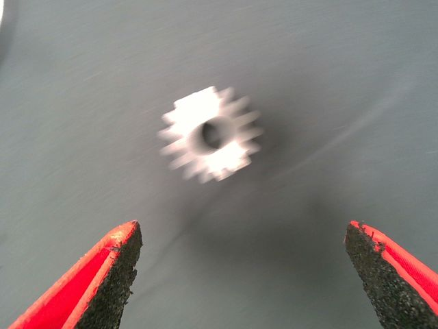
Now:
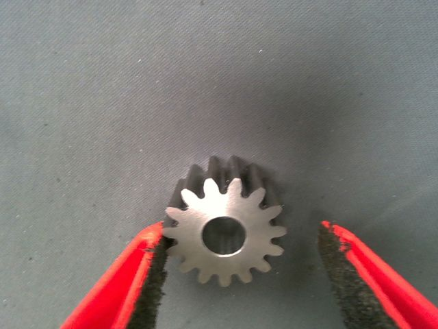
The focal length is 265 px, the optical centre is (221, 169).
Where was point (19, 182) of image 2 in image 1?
[40, 106]
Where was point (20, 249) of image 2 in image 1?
[35, 166]
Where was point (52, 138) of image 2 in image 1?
[71, 68]
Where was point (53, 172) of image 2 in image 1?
[70, 97]
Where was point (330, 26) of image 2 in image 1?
out of view
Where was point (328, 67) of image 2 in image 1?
[285, 22]
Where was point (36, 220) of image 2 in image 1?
[51, 140]
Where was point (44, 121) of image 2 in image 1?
[66, 54]
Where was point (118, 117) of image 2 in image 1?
[127, 53]
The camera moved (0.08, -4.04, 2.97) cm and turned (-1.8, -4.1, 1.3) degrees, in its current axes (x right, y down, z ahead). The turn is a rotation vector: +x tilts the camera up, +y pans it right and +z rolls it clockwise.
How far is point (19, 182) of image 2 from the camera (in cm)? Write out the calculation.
Match in image 1: (40, 106)
Lens distortion: small
Without the rotation = (40, 106) rotated by (1.8, 4.1, -1.3) degrees = (64, 104)
Shift in y = 104 - 182 = -78 px
Pixels from centre = 104 - 169 = -65 px
Depth = (focal length × move down - pixels from centre × move ahead) / shift = (265 × (-4.04) - (-65) × 2.97) / (-78) = (-1070.6 - (-193.05)) / (-78) = -877.55 / (-78) = 11.3 cm
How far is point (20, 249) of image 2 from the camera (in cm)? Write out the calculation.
Match in image 1: (35, 166)
Lens distortion: small
Without the rotation = (35, 166) rotated by (1.8, 4.1, -1.3) degrees = (62, 162)
Shift in y = 162 - 249 = -87 px
Pixels from centre = 162 - 169 = -7 px
Depth = (focal length × move down - pixels from centre × move ahead) / shift = (265 × (-4.04) - (-7) × 2.97) / (-87) = (-1070.6 - (-20.79)) / (-87) = -1049.81 / (-87) = 12.1 cm
